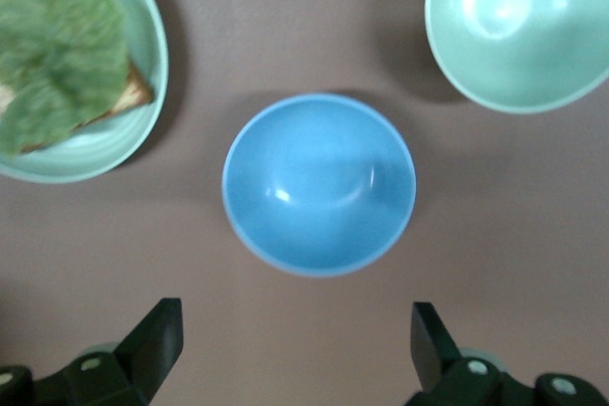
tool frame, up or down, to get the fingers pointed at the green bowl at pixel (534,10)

up

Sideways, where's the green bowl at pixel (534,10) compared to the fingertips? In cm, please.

right: 16.3 cm

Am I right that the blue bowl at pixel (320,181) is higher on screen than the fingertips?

yes

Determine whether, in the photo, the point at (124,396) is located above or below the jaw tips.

below

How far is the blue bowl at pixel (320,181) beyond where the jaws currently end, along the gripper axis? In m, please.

about 0.158 m

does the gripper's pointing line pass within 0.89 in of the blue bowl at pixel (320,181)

no

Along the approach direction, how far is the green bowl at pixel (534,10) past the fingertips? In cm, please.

about 13.0 cm

